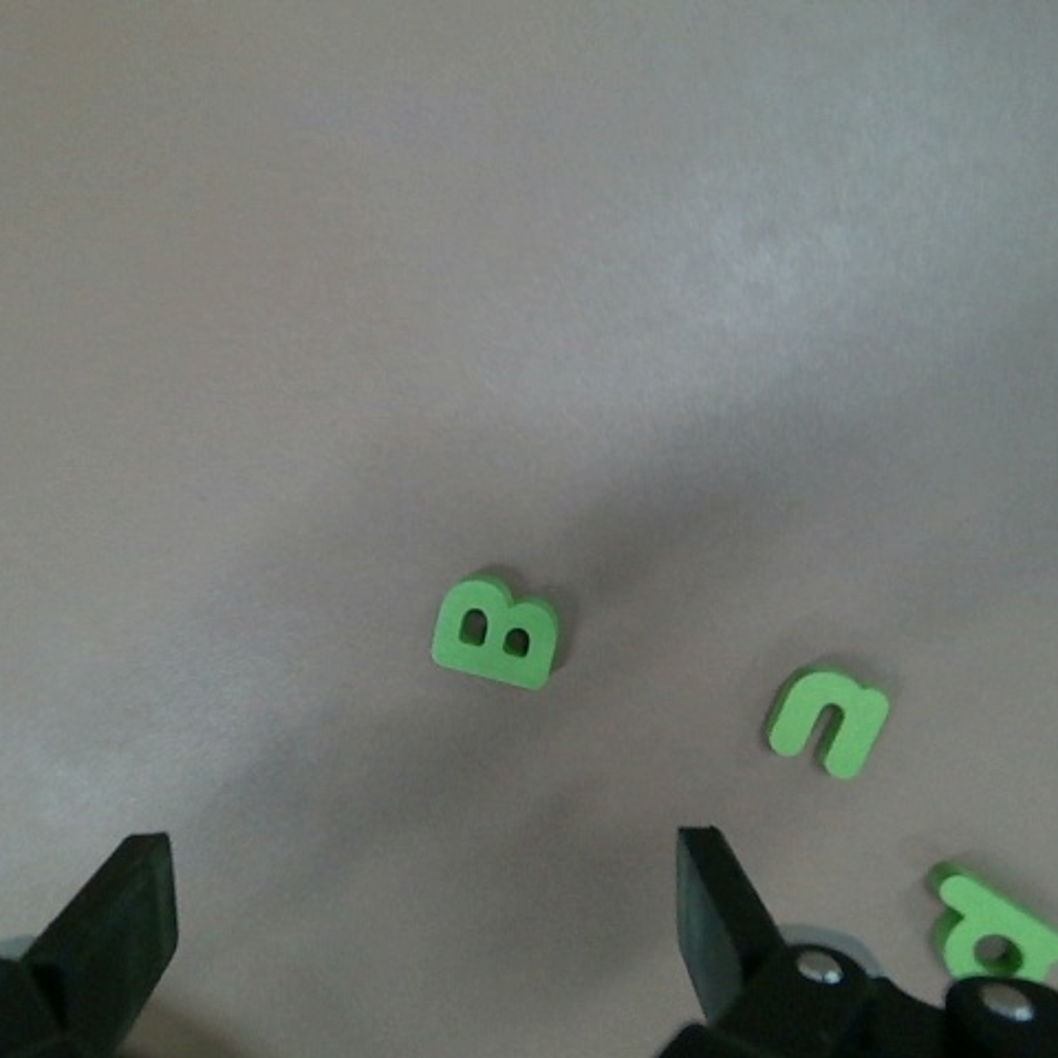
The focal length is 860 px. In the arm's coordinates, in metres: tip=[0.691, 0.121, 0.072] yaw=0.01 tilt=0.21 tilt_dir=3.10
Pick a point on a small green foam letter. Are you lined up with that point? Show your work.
Small green foam letter: pixel (490, 638)
Spot straight below the gripper: (494, 723)
Offset right in the image ~ 0.000 m
Offset up in the image ~ 0.025 m
Image right, in the arm's axes = (cos(yaw), sin(yaw)) = (cos(0.01), sin(0.01)) = (1.000, 0.010)
Image up, in the arm's axes = (-sin(yaw), cos(yaw)) = (-0.010, 1.000)
Move = offset right * image right + offset up * image up = 0.000 * (1.000, 0.010) + 0.025 * (-0.010, 1.000) = (0.000, 0.025) m
Target = tip + move = (0.691, 0.121) + (0.000, 0.025) = (0.691, 0.146) m
Distance to move = sqrt(0.000**2 + 0.025**2) = 0.025 m
Lined up (within 0.02 m)? 0.025 >= 0.02, so no
